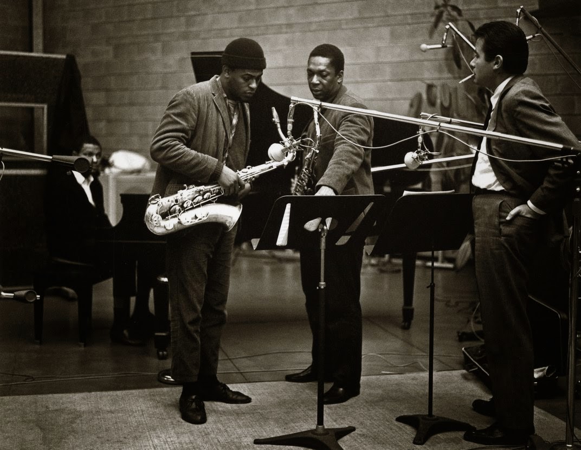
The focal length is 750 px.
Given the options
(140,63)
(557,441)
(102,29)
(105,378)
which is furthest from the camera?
(140,63)

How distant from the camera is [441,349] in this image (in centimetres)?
449

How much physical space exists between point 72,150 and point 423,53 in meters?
3.21

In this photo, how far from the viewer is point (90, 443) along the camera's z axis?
2.92m

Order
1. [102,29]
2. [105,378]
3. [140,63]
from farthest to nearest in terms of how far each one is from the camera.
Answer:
[140,63]
[102,29]
[105,378]

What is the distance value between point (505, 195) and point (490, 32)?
24.8 inches

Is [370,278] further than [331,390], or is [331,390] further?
[370,278]

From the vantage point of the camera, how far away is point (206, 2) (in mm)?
4980

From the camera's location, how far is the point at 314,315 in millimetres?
3768

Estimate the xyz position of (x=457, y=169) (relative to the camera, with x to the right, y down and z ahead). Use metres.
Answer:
(1.41, -0.46, 6.34)

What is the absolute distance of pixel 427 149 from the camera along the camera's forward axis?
9.71 ft

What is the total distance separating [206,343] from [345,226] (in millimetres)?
900

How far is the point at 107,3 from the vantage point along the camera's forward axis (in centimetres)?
480

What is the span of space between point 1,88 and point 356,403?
10.6ft

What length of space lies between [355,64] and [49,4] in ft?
9.03

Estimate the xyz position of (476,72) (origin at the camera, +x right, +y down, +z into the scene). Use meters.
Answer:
(0.73, -0.60, 2.96)

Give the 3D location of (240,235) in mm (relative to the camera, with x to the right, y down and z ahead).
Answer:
(-288, 58, 4363)

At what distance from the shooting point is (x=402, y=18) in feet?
20.4

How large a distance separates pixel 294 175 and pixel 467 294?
7.74 ft

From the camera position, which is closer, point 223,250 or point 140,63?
point 223,250

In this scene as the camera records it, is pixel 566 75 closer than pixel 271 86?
Yes

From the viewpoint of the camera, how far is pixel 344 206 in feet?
9.39

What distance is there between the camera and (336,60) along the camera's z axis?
3543mm
